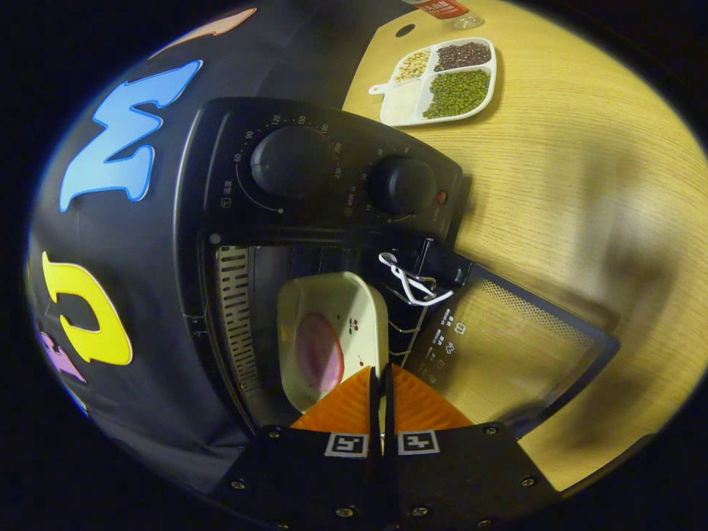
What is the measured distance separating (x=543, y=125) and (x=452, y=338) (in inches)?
7.91

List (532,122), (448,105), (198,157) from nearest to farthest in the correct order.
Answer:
(198,157)
(532,122)
(448,105)

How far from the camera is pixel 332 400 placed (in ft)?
0.319

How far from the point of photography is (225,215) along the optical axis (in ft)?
0.294

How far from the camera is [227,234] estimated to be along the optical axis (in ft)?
0.309

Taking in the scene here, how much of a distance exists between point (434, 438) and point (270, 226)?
11.8 centimetres

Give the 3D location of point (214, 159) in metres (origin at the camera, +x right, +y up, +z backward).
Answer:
(-0.060, 0.050, -0.077)

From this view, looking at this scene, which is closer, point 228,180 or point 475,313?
point 228,180

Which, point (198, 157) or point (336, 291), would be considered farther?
point (336, 291)

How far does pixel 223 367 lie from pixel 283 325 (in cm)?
8.1

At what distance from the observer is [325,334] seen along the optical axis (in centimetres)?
17.6

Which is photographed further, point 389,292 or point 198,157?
point 389,292

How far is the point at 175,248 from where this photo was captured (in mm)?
82

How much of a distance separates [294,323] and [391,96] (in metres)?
0.312

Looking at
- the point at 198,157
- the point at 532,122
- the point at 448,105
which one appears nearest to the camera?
the point at 198,157

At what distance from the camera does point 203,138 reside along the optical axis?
0.230 feet

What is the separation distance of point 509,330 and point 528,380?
0.155 ft

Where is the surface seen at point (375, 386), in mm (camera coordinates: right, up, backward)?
(10, -74, -110)

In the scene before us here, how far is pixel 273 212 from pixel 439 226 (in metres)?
0.117

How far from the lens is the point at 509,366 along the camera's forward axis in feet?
0.401

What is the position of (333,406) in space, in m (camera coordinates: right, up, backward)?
(-0.011, -0.074, -0.091)

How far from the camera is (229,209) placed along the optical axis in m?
0.090

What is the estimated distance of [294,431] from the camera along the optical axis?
0.205 feet
